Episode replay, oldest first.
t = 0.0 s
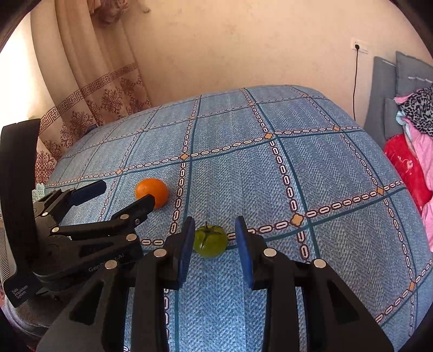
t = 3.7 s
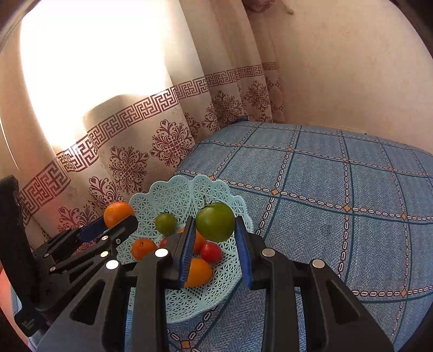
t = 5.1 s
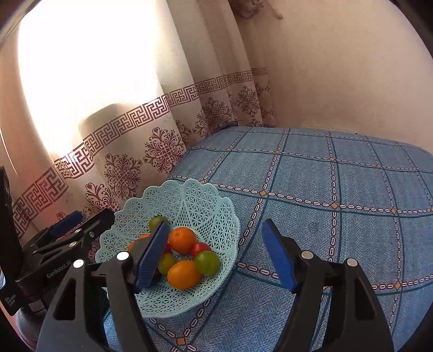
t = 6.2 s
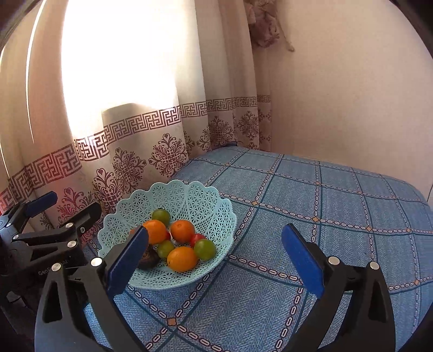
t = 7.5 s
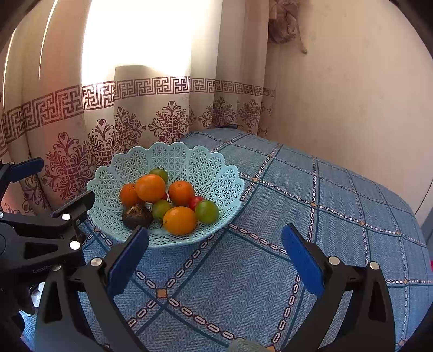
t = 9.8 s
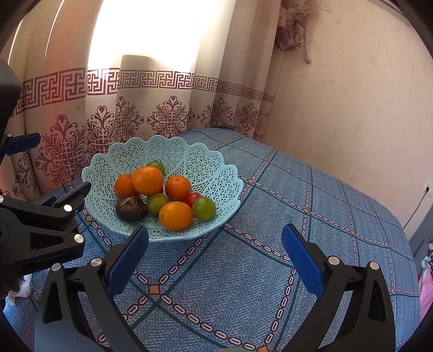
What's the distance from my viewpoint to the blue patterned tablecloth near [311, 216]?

Approximately 275 mm.

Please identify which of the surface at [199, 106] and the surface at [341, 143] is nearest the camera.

The surface at [199, 106].

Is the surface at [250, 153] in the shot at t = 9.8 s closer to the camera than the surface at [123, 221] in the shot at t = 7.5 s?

Nope.

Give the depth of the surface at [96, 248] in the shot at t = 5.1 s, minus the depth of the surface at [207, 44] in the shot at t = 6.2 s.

-210 mm.

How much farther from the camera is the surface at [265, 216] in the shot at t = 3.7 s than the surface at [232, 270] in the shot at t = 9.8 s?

65 mm.

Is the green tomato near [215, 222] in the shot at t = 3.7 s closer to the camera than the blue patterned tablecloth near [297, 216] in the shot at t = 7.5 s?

Yep.

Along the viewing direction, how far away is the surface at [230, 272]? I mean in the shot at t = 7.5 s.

Approximately 169 mm.

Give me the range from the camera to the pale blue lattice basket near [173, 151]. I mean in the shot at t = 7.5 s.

Approximately 302 mm.

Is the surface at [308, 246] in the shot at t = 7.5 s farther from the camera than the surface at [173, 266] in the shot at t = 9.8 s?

Nope.

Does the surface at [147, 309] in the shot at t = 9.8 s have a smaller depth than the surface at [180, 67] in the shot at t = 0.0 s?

Yep.

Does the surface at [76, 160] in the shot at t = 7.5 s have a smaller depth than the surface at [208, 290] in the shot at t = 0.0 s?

Nope.

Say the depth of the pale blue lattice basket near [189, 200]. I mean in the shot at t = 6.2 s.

Approximately 313 mm.

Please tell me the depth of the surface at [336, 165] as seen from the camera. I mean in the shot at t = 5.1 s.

Approximately 277 mm.

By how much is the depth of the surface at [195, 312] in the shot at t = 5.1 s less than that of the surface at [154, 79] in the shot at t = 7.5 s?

219 mm.

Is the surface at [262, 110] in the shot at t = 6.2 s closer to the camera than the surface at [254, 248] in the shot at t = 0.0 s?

Nope.

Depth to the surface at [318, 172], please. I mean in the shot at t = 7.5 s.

Approximately 387 mm.

